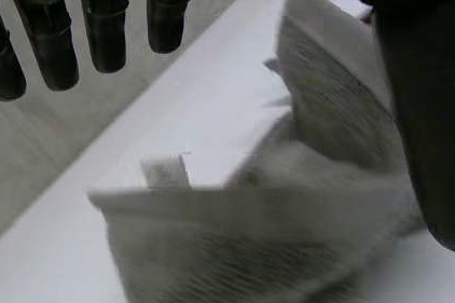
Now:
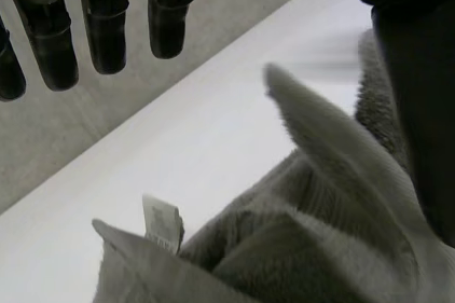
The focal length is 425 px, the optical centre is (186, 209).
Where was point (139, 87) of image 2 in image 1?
[96, 113]
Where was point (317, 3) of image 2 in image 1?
[246, 14]
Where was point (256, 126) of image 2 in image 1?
[224, 120]
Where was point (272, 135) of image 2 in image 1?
[243, 123]
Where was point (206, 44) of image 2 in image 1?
[151, 65]
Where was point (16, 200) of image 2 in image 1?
out of view
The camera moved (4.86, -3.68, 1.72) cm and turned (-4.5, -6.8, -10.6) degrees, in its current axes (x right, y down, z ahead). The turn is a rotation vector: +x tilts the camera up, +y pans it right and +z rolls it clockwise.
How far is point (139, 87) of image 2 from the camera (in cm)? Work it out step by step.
Same point in image 1: (96, 113)
Lens distortion: small
With the camera's turn undone = (96, 113) rotated by (4.5, 6.8, 10.6) degrees = (168, 69)
Parallax in x = 168 - 139 = 29 px
Pixels from centre = 168 - 186 = -18 px
Depth = (focal length * move right - pixels from centre * move ahead) / parallax = (425 * 4.86 - (-18) * 1.72) / 29 = (2065.5 - (-30.96)) / 29 = 2096.46 / 29 = 72.3 cm
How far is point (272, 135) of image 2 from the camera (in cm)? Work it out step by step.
Same point in image 1: (243, 123)
Lens distortion: small
With the camera's turn undone = (243, 123) rotated by (4.5, 6.8, 10.6) degrees = (316, 102)
Parallax in x = 316 - 272 = 44 px
Pixels from centre = 316 - 186 = 130 px
Depth = (focal length * move right - pixels from centre * move ahead) / parallax = (425 * 4.86 - 130 * 1.72) / 44 = (2065.5 - 223.6) / 44 = 1841.9 / 44 = 41.9 cm
